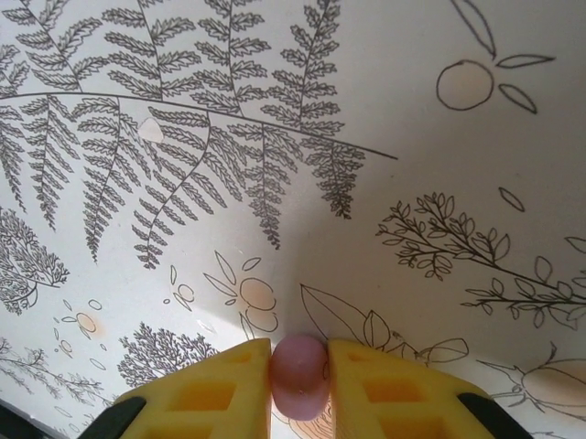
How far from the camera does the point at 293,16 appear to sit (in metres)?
0.063

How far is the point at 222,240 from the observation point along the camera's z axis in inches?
3.58

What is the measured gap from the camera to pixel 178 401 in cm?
6.5

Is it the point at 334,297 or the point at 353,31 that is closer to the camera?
the point at 353,31

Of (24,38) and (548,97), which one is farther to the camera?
(24,38)

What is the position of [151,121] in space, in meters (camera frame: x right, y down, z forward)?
(-0.034, -0.023, 0.084)

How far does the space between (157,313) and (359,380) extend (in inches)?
2.87

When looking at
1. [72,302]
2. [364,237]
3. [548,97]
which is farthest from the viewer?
[72,302]

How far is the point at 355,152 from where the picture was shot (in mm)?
69

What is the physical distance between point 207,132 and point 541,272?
0.239ft

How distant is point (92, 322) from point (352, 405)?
0.111 m

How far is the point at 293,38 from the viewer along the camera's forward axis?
6.5cm

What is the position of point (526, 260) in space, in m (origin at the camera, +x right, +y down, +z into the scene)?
(0.043, 0.008, 0.065)

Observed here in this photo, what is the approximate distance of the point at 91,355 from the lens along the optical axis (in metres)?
0.143

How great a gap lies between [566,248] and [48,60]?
0.396 feet

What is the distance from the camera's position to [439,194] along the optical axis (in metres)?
0.066

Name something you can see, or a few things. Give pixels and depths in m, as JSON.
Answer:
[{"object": "pink earbud", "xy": [299, 366], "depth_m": 0.086}]

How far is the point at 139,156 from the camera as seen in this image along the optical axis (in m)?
0.090
